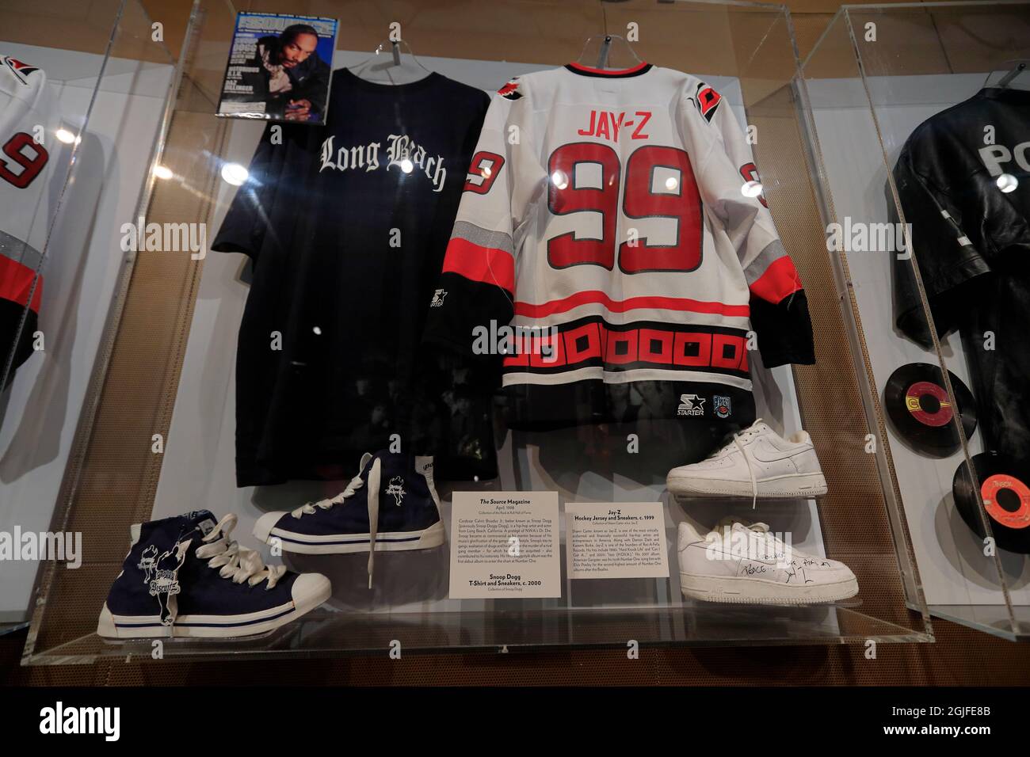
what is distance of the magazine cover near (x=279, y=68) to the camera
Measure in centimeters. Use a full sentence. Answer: The magazine cover near (x=279, y=68) sits 139.8 centimeters from the camera.
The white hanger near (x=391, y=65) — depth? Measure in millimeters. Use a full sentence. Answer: The white hanger near (x=391, y=65) is at a depth of 1499 millimeters.
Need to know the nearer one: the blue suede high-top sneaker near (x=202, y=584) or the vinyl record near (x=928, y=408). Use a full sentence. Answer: From the camera's viewpoint, the closer of the blue suede high-top sneaker near (x=202, y=584) and the vinyl record near (x=928, y=408) is the blue suede high-top sneaker.
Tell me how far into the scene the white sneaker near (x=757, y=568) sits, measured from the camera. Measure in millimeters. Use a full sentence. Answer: From the viewpoint of this photo, the white sneaker near (x=757, y=568) is 1117 millimeters away.
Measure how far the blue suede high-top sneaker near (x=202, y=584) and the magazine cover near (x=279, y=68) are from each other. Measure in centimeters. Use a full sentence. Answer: Between the blue suede high-top sneaker near (x=202, y=584) and the magazine cover near (x=279, y=68), the distance is 102.5 centimeters.
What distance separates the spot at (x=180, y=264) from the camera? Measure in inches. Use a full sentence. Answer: From where the picture was taken, the spot at (x=180, y=264) is about 56.4 inches away.
